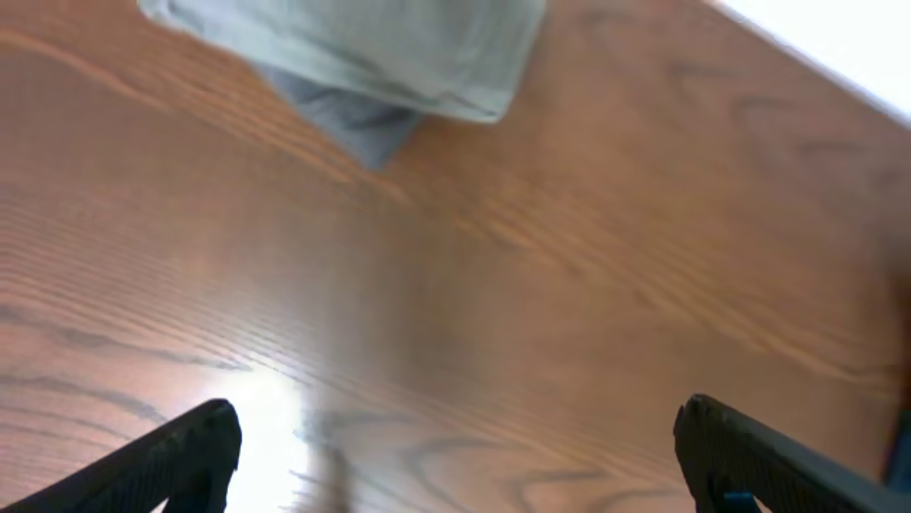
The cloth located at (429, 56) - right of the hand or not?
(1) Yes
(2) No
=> 2
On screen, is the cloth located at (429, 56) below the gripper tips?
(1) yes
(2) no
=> 2
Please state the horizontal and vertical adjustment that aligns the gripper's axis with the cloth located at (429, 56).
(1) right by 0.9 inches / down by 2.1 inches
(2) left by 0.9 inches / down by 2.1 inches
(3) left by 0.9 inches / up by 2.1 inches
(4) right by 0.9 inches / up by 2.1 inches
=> 3
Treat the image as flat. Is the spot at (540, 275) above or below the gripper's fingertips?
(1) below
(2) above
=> 2
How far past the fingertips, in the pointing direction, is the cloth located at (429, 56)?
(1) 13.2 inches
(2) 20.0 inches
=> 1
